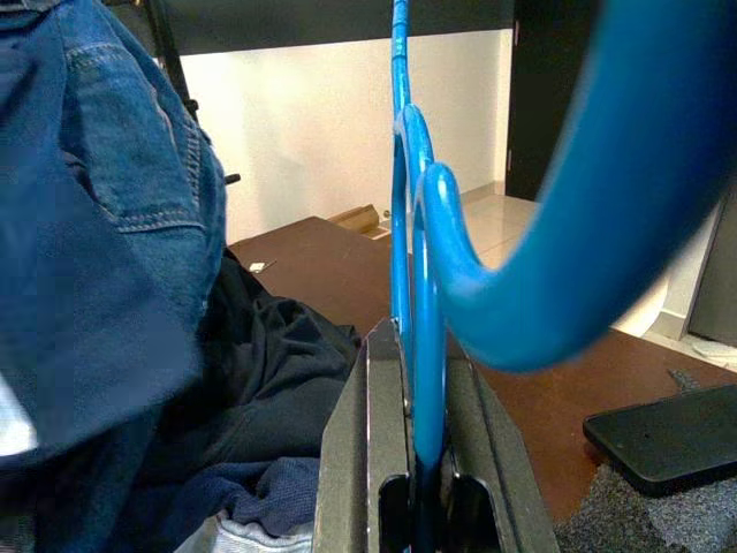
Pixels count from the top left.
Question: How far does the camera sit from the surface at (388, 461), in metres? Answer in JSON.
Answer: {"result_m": 0.066}

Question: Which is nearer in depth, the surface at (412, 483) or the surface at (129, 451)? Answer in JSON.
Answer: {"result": "surface at (412, 483)"}

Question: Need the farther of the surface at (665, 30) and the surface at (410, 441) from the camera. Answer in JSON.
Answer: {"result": "surface at (410, 441)"}

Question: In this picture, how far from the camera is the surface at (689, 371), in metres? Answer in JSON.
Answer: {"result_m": 0.375}

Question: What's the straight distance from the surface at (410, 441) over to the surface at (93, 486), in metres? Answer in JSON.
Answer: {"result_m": 0.149}

